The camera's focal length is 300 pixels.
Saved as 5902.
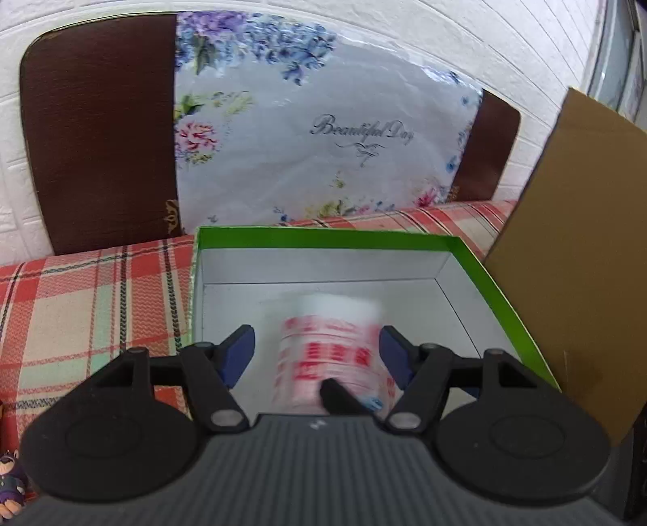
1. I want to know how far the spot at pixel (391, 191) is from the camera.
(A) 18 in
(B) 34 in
(A) 18 in
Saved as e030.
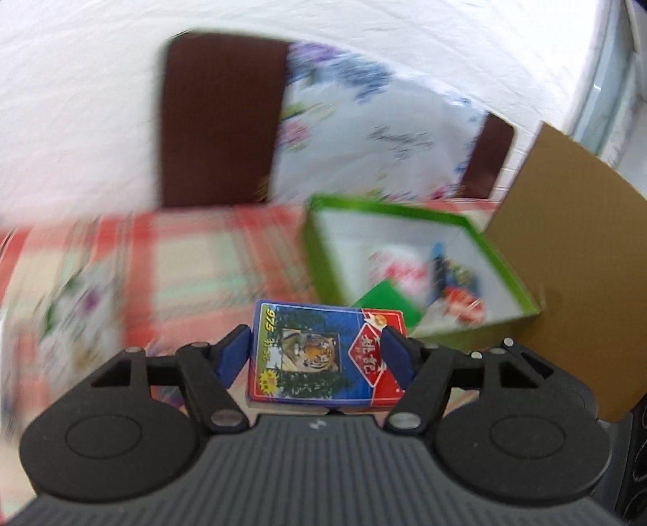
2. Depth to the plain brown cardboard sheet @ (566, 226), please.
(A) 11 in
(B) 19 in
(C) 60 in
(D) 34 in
(A) 11 in
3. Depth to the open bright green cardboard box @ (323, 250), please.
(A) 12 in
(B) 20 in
(A) 12 in
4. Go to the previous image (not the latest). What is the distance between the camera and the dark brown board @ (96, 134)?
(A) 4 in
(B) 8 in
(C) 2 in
(B) 8 in
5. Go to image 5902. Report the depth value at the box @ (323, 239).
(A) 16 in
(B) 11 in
(B) 11 in
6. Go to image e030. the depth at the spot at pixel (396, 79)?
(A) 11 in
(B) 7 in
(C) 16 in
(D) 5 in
(C) 16 in
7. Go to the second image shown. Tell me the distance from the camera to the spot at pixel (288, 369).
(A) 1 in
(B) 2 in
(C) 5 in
(C) 5 in
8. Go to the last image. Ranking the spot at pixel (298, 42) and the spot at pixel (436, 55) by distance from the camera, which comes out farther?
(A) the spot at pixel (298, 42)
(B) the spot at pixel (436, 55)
(B) the spot at pixel (436, 55)
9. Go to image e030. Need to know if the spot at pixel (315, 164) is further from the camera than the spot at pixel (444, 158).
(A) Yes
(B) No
(B) No
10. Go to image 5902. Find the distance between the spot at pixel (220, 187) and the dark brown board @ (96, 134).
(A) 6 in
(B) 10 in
(A) 6 in
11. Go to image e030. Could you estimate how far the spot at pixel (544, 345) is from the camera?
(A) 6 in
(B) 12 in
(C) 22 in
(B) 12 in
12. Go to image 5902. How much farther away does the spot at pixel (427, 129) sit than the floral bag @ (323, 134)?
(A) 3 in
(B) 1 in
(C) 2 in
(A) 3 in
